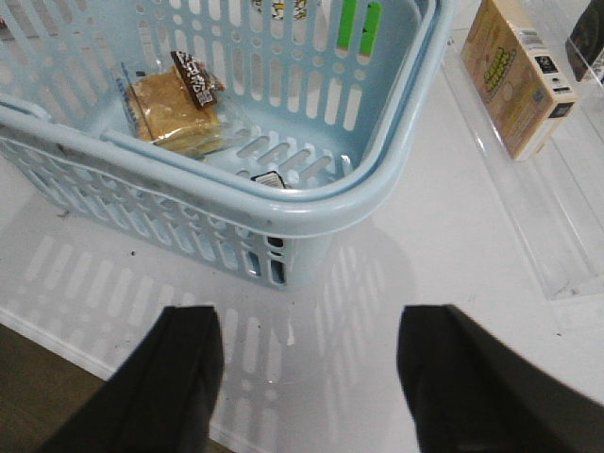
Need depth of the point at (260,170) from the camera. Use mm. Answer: The point at (260,170) sits about 440 mm away.
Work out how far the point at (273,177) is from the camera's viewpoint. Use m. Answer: It's about 0.365 m away.
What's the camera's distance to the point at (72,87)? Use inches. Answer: I'd say 16.2 in.
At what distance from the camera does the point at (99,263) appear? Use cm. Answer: Approximately 39.2 cm.
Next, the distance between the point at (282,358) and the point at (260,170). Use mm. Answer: ~174 mm
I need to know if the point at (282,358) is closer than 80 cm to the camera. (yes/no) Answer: Yes.
